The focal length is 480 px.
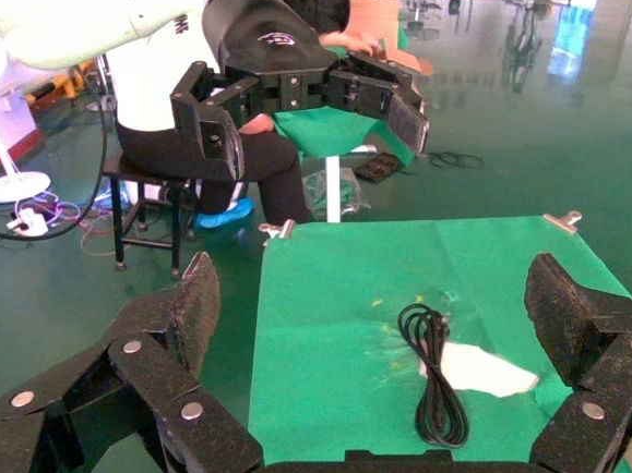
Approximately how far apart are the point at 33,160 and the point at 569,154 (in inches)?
124.03

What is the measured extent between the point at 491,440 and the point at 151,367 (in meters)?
0.549

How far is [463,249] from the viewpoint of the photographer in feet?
2.798

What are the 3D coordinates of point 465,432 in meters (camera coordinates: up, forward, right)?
(-0.231, 0.550, 0.176)

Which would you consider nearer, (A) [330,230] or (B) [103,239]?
(A) [330,230]

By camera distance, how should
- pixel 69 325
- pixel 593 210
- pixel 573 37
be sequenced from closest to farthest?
pixel 69 325
pixel 593 210
pixel 573 37

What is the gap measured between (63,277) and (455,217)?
67.90 inches

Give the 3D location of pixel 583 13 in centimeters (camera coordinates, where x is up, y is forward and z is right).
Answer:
(262.0, 538.7, 313.7)

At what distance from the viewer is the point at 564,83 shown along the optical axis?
139.86 inches

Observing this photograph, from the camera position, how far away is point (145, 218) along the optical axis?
228.7 centimetres

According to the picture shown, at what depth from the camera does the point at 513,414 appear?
0.567 m

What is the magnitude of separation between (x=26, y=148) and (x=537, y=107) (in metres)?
3.365

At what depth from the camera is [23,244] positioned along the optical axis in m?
2.257

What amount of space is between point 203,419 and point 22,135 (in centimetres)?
355.5

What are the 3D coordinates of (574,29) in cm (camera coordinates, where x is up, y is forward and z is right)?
(215.6, 479.3, 269.6)

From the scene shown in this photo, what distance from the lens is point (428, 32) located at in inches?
191.28

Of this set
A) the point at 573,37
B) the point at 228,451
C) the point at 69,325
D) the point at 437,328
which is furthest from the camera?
the point at 573,37

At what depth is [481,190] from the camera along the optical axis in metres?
2.335

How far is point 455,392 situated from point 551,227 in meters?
0.465

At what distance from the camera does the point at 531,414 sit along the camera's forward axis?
1.857 feet

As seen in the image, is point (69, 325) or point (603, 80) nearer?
point (69, 325)

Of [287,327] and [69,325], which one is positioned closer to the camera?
[287,327]

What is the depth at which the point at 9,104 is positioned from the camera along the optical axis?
2.950 meters
